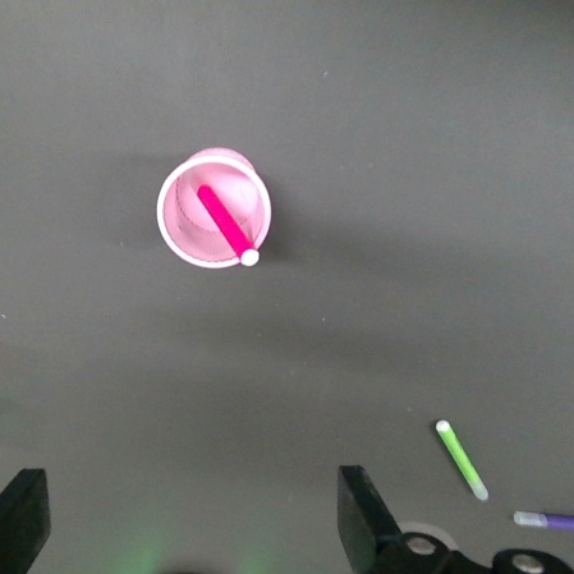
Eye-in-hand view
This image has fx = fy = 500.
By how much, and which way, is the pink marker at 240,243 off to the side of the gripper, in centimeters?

Something like 2.1 centimeters to the right.

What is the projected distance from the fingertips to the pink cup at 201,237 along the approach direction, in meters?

I'd say 0.311 meters.

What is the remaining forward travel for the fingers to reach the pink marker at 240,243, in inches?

Around 9.1 inches to go.

